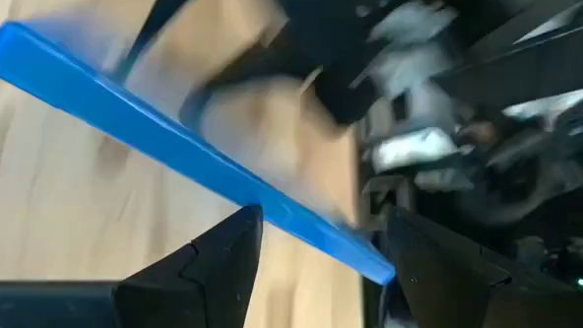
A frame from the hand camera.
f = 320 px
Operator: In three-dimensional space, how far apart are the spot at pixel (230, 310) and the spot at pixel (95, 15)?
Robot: roughly 17.8 cm
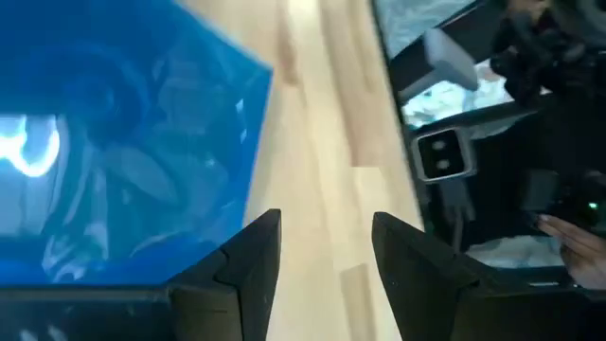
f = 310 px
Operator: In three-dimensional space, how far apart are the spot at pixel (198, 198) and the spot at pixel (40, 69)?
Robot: roughly 7.0 cm
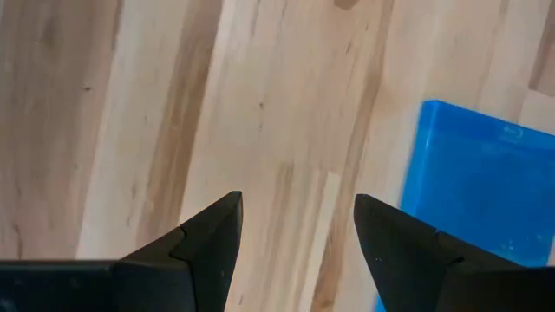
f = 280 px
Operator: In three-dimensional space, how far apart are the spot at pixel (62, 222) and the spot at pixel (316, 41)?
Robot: roughly 15.2 cm
